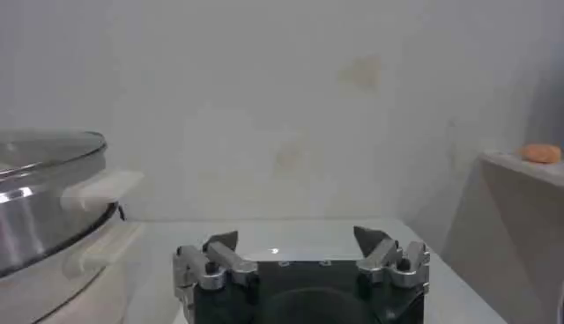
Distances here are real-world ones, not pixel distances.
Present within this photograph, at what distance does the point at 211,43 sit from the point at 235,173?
200 mm

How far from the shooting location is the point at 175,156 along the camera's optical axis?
0.448 m

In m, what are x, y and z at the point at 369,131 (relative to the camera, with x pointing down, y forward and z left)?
(-0.057, 0.471, -0.140)

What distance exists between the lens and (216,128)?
0.445m

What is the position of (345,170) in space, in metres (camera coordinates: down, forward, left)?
(0.007, 0.480, -0.102)

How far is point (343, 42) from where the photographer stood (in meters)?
0.436

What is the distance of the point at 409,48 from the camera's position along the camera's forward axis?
0.443 metres

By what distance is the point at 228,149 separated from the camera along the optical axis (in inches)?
17.77

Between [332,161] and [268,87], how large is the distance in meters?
0.158

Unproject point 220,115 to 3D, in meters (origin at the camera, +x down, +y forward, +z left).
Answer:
(-0.078, 0.443, 0.098)

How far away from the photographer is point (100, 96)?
0.432 m

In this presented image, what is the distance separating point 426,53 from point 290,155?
0.266m

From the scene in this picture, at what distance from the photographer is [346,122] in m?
0.466

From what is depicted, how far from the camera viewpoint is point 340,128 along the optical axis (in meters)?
0.467

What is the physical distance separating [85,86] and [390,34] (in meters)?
0.472

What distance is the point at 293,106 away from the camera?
17.80 inches

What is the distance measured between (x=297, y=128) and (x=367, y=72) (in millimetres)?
138

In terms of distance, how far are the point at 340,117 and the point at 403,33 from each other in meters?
0.158
